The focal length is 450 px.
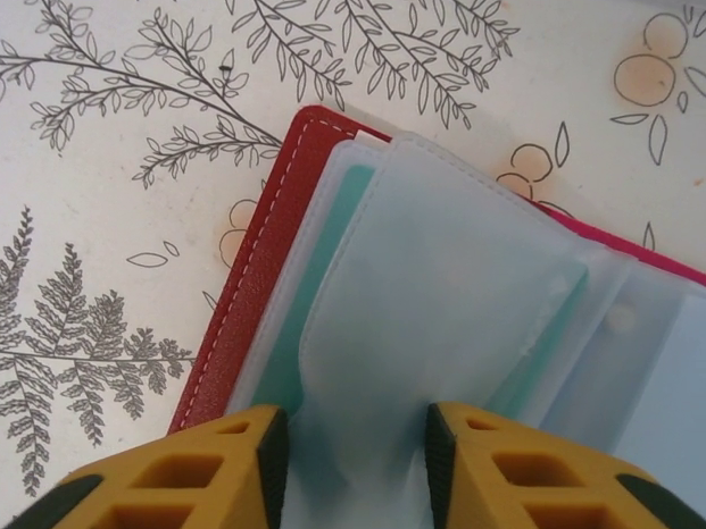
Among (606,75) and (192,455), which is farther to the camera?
(606,75)

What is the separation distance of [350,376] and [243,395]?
0.025 meters

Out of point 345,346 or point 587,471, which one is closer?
point 587,471

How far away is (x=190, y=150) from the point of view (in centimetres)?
10.1

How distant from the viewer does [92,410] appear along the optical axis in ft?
0.349

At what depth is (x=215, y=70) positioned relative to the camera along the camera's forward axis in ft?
0.327

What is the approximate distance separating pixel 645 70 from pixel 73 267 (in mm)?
136

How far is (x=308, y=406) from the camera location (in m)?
0.097

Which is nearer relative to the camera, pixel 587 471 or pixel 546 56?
pixel 587 471

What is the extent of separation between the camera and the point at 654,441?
0.308 feet

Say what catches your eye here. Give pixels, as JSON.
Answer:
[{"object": "clear sleeve", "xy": [445, 265]}]

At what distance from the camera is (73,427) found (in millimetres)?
107

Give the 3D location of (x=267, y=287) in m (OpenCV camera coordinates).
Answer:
(-0.019, 0.005, 0.101)

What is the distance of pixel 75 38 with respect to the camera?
0.100m

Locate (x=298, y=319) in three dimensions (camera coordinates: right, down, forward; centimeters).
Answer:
(-1.2, 1.2, 9.7)

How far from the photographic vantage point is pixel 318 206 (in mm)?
96

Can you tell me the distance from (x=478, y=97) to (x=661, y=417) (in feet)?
0.258

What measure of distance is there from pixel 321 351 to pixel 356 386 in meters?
0.011
